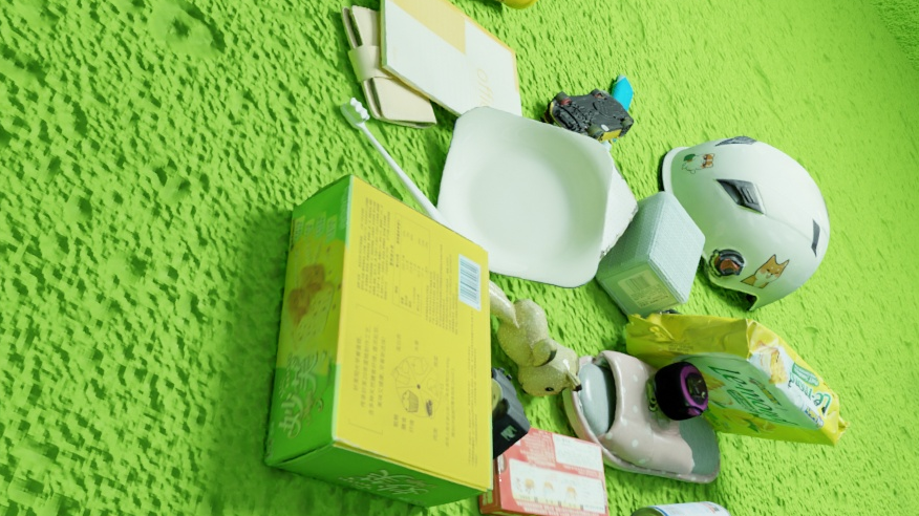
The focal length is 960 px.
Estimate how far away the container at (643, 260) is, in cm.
108.8
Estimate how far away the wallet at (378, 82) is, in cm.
89.2
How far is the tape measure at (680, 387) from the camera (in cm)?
96.2
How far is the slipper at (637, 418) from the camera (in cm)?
99.2
